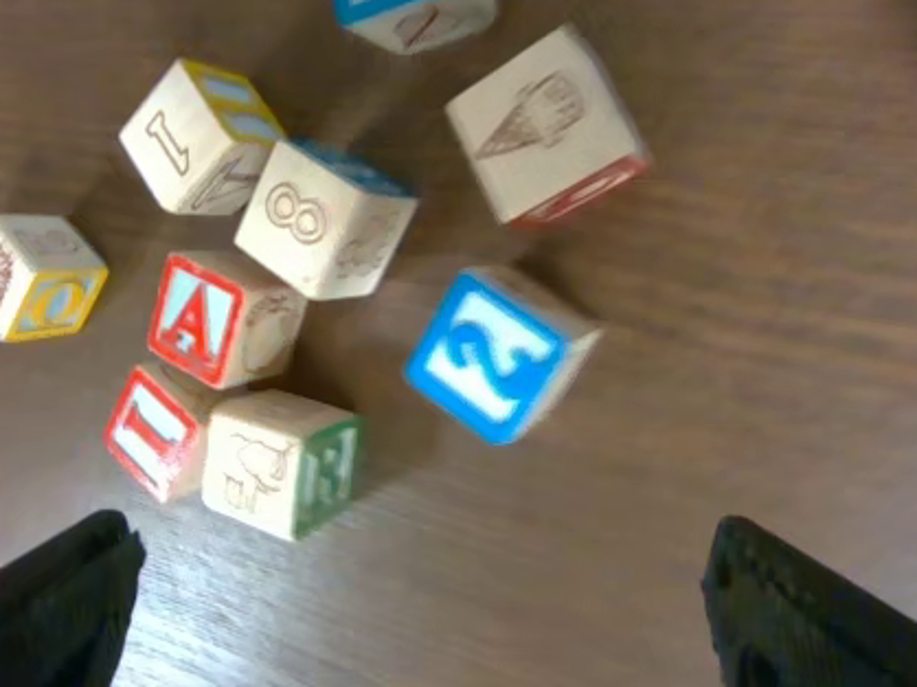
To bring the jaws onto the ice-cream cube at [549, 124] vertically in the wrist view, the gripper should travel 4.0cm up.
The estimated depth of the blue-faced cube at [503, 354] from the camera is 16.2cm.
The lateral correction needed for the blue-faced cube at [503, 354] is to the right.
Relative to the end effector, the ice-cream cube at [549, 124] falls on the right.
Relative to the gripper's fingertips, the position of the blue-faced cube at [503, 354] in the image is higher.
